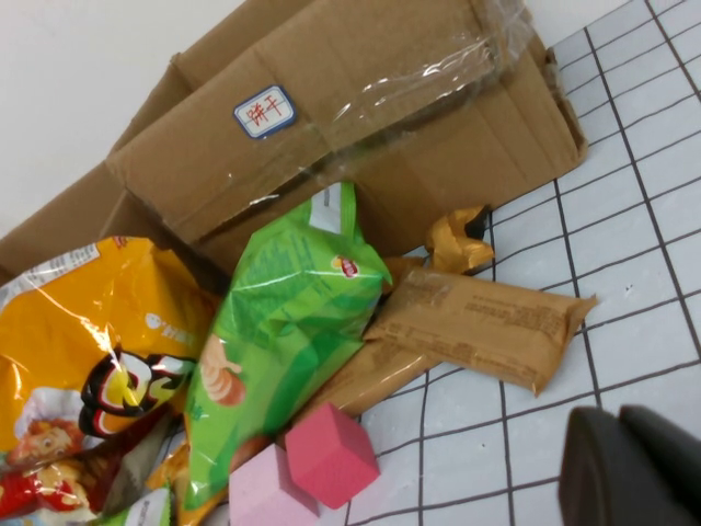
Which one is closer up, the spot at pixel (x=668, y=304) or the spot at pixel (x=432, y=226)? the spot at pixel (x=668, y=304)
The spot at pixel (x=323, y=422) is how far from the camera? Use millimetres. 373 mm
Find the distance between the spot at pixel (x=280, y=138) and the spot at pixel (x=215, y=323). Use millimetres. 124 mm
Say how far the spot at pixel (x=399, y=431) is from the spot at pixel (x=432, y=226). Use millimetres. 136 mm
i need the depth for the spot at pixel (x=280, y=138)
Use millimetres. 418 mm
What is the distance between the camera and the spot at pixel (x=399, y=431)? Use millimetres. 385 mm
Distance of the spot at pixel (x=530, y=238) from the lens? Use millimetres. 424 mm
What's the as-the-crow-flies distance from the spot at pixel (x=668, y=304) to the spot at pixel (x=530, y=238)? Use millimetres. 108 mm
